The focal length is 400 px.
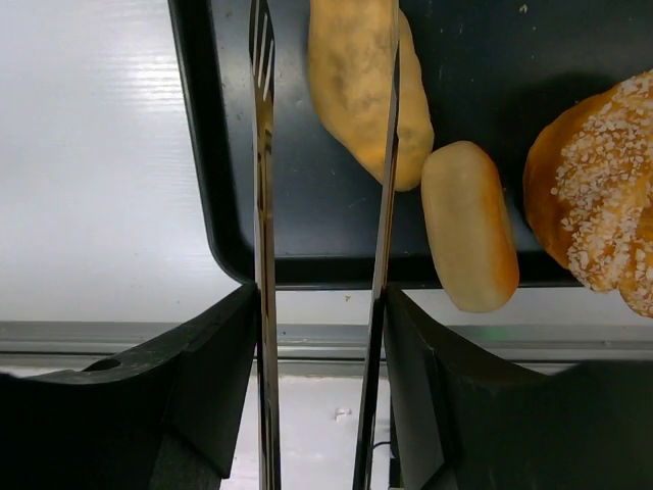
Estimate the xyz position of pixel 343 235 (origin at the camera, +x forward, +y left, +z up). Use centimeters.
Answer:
(28.8, -0.6, 0.5)

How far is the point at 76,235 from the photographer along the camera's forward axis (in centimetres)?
30.7

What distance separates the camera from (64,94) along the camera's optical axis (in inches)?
10.63

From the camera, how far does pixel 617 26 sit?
0.227m

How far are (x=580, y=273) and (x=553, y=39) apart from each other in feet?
0.458

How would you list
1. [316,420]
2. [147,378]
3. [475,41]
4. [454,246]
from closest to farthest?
1. [147,378]
2. [454,246]
3. [475,41]
4. [316,420]

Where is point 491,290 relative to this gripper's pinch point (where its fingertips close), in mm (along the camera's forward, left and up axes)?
(62, -88, -7)

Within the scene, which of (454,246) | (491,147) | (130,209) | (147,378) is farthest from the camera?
(130,209)

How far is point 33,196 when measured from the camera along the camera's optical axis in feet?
0.981

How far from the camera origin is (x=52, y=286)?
1.071 feet

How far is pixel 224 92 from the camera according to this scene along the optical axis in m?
0.259

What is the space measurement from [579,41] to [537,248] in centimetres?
13.1

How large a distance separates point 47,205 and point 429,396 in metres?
0.332

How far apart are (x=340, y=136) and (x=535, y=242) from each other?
156 millimetres

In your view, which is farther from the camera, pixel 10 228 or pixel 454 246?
pixel 10 228

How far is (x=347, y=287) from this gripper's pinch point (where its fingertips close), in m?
0.136

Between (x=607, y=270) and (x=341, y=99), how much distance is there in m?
0.158

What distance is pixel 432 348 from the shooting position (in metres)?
0.085

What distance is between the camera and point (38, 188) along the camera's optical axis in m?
0.297

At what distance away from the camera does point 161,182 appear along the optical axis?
285 millimetres

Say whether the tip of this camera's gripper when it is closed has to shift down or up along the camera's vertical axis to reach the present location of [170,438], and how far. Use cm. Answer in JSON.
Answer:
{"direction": "down", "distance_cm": 1.7}

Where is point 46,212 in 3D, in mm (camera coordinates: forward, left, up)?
(303, 221, 22)

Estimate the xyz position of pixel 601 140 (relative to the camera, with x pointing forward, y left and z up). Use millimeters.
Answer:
(179, -120, 46)

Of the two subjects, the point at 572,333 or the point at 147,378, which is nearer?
the point at 147,378

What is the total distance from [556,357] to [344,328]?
16.9cm

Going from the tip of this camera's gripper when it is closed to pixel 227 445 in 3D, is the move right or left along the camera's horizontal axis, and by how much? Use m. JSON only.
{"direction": "left", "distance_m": 0.024}

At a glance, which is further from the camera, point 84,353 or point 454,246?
point 84,353
